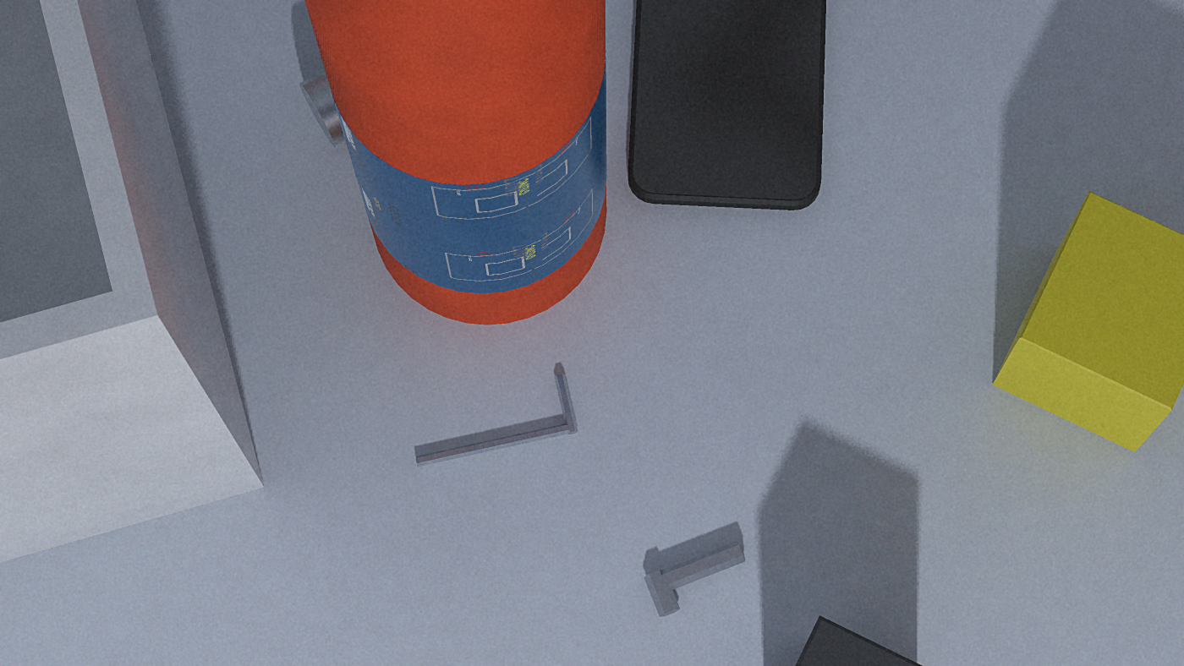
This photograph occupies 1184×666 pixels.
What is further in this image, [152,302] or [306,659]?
[306,659]

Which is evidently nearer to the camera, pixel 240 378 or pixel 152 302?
pixel 152 302

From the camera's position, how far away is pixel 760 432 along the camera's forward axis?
90.5cm

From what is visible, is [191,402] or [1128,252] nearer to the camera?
[191,402]

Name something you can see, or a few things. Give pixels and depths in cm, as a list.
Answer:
- hex key [689, 574]: 88.4 cm

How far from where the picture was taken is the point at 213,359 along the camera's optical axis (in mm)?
838

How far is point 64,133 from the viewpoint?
93.6cm

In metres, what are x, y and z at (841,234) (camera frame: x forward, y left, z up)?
(0.926, -0.093, 0.037)

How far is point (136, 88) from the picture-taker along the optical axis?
83.8cm

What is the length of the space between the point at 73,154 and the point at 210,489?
0.146 metres

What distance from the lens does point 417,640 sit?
885mm

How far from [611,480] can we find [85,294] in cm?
20.7

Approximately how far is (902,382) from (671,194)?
0.110 meters

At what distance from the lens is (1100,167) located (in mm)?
933

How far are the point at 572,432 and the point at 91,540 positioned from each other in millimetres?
178

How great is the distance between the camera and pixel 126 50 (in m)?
0.841

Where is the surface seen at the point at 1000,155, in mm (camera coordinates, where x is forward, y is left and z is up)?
(934, -154, 67)

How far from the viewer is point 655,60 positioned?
36.90 inches
